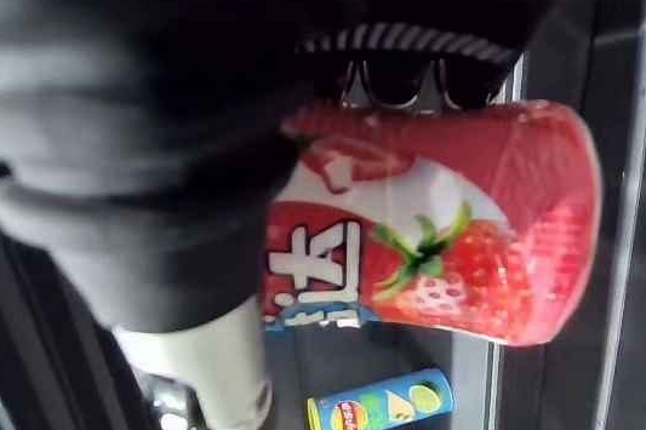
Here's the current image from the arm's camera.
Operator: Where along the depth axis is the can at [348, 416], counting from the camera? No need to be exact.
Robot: About 20 inches from the camera.
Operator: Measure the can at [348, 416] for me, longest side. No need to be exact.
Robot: I'd say 8 inches.
